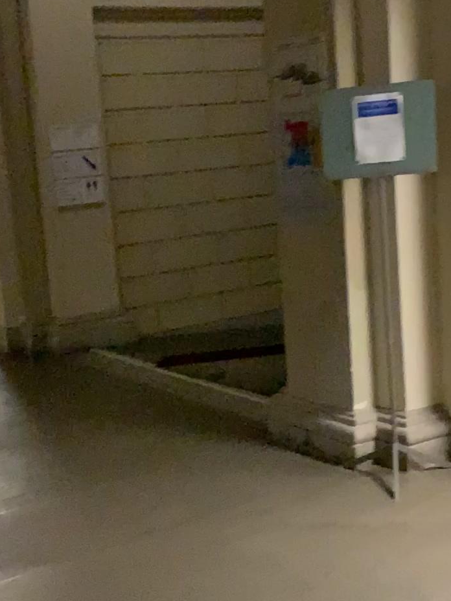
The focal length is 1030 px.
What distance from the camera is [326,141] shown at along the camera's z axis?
16.0 feet

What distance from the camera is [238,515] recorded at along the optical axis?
4521 millimetres

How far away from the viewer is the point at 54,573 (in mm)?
4012

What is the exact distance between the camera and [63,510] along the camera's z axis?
4699 mm
